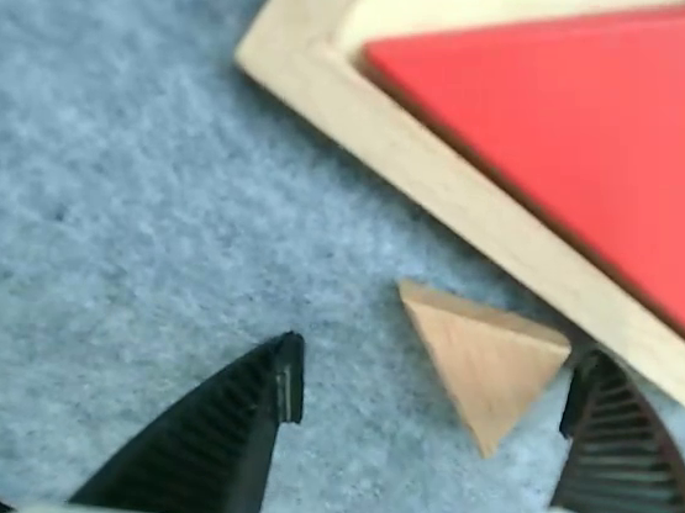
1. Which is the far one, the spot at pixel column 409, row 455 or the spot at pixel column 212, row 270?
spot at pixel column 409, row 455
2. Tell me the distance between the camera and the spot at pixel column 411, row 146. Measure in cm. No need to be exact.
9
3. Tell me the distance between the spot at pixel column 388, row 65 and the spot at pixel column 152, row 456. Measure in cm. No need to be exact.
7
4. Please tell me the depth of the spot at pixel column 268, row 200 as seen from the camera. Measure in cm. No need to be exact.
10
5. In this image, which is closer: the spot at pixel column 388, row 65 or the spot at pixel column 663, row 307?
spot at pixel column 388, row 65
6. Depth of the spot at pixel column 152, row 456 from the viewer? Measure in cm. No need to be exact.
9
